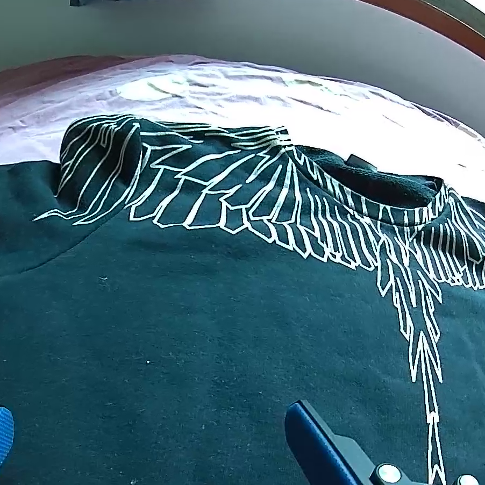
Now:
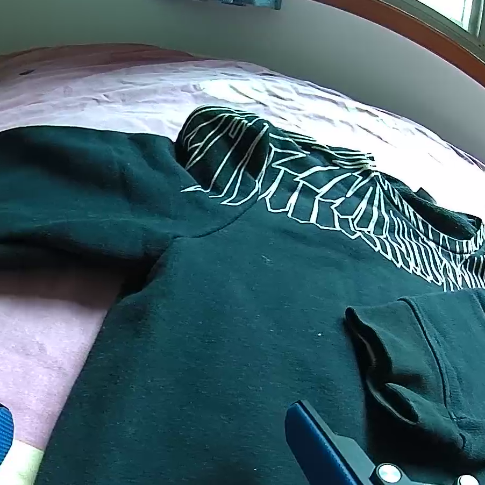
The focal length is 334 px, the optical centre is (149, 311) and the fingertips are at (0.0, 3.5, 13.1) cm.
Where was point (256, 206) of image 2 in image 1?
[116, 218]
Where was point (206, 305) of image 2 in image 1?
[13, 342]
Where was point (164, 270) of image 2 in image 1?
out of view
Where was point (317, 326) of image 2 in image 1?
[148, 351]
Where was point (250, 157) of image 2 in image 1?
[122, 164]
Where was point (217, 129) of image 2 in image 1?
[87, 141]
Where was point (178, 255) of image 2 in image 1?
out of view
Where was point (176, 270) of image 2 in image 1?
out of view
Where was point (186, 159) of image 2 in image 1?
[58, 180]
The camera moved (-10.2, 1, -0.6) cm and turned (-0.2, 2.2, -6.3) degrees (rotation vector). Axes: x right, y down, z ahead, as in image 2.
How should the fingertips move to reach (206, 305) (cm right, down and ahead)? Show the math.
Same point in image 1: (13, 342)
Lens distortion: small
Corrected for the turn = (13, 342) rotated by (0.2, -2.2, 6.3) degrees = (-5, 325)
Parallax in x = -5 - 206 = -211 px
Pixels from centre = -5 - 149 = -154 px
Depth = (focal length * move right - pixels from centre * move ahead) / parallax = (334 * (-10.2) - (-154) * (-0.6)) / (-211) = (-3406.8 - 92.4) / (-211) = -3499.2 / (-211) = 16.6 cm
Right of the camera = (x - centre x) * depth / focal length = (206 - 149) * 16.6 / 334 = 2.8 cm
Down from the camera = (y - centre y) * depth / focal length = (305 - 311) * 16.6 / 334 = -0.3 cm
Offset = (right, down, depth) - fingertips = (2.8, -0.3, 16.6) - (0.0, 3.5, 13.1) = (2.8, -3.8, 3.5) cm
Would closing now pinch that exact spot? no
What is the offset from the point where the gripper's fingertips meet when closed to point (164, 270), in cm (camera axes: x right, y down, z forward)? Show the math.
Same point in image 1: out of view, so can't triangulate
Depth by eye ≈ 16.4 cm
Right of the camera = (x - centre x) * depth / focal length = (164 - 149) * 16.4 / 334 = 0.7 cm
Down from the camera = (y - centre y) * depth / focal length = (270 - 311) * 16.4 / 334 = -2.0 cm
Offset = (right, down, depth) - fingertips = (0.7, -2.0, 16.4) - (0.0, 3.5, 13.1) = (0.7, -5.5, 3.3) cm
Would closing now pinch that exact spot? no
